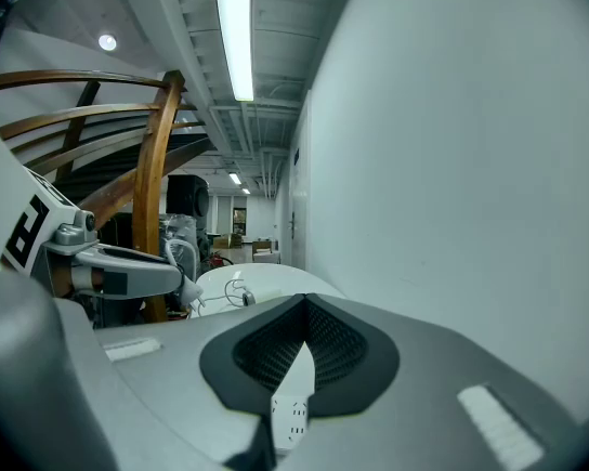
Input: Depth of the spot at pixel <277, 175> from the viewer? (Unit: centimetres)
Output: 353.2
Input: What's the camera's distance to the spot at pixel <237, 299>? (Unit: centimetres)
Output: 56.8
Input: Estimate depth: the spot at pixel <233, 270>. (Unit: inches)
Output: 35.6
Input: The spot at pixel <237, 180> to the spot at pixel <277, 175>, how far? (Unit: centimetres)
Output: 97.9
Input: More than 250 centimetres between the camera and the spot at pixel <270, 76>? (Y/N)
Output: N.
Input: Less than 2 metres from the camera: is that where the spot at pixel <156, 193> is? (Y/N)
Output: Y.
